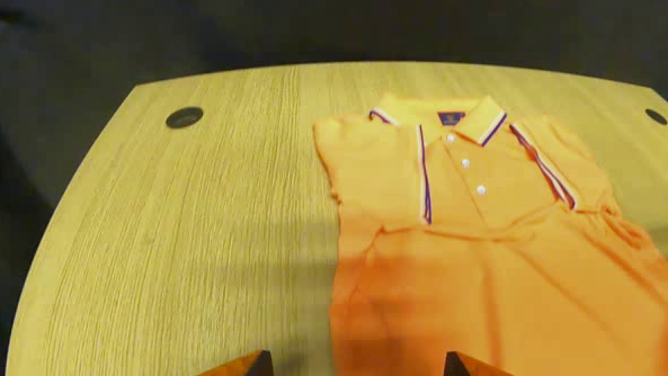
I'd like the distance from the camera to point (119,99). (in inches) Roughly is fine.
Roughly 25 inches from the viewpoint.
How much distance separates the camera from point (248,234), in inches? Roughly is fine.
13 inches from the camera.
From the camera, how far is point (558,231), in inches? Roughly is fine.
It's roughly 12 inches from the lens.
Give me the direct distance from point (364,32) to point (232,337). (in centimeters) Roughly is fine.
They're about 54 centimeters apart.
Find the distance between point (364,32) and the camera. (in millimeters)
Close to 558 millimeters.
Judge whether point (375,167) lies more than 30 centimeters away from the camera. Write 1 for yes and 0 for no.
1
